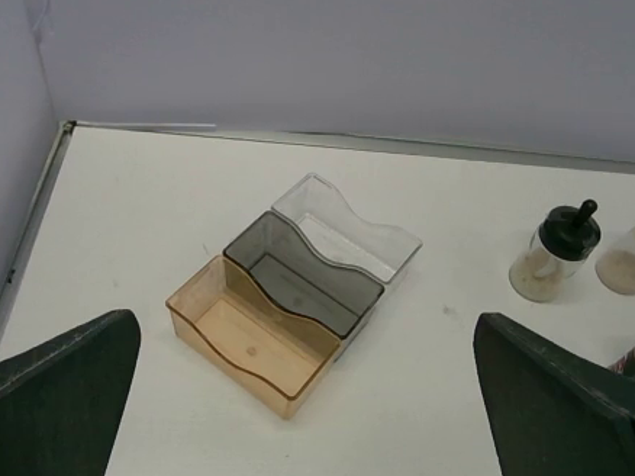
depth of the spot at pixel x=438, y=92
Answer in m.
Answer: Approximately 0.776 meters
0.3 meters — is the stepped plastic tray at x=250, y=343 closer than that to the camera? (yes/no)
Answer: No
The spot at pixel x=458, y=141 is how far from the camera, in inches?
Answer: Approximately 33.6 inches
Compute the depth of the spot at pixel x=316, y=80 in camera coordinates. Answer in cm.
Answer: Approximately 76.0 centimeters
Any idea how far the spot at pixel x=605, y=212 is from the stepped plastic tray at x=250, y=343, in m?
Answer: Approximately 0.528 meters
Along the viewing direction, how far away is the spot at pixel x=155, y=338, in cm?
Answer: Approximately 59.5 centimeters
